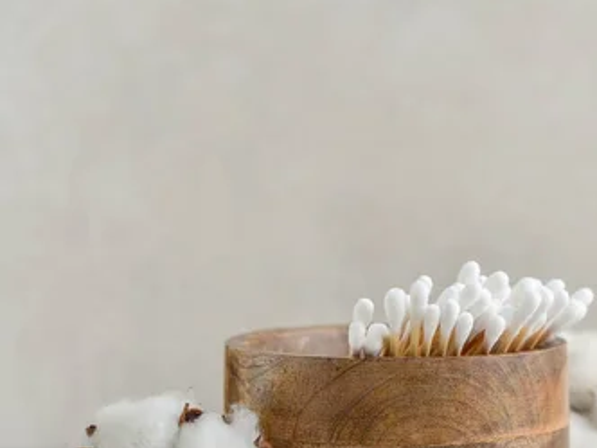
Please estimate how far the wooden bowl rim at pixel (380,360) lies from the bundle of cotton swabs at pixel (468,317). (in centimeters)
2.8 cm
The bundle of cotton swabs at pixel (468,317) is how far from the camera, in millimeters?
565 mm
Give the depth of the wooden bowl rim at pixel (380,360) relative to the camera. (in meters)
0.554 m
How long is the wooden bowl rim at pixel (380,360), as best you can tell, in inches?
3.7 in
